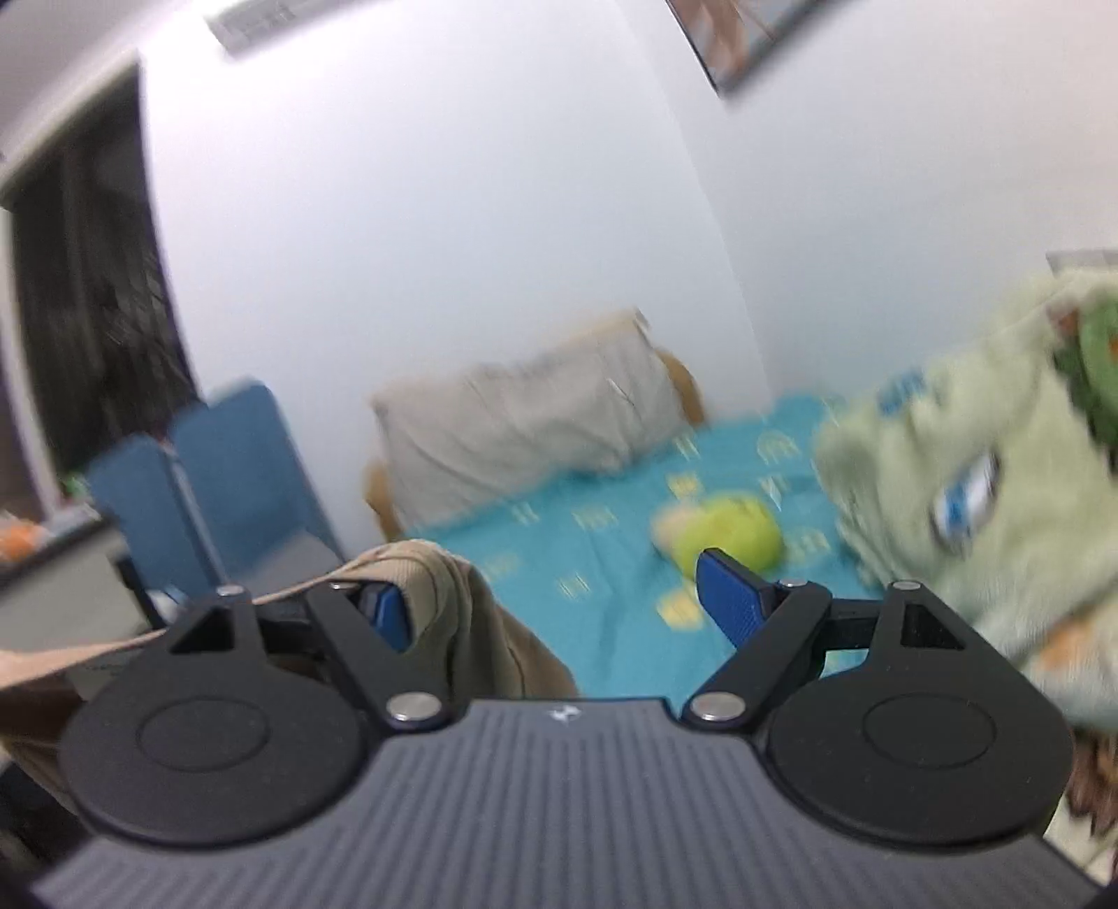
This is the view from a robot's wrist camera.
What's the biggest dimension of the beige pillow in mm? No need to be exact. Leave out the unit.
672

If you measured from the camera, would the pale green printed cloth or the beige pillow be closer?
pale green printed cloth

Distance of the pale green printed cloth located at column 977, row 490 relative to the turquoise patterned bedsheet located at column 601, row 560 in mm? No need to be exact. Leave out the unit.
553

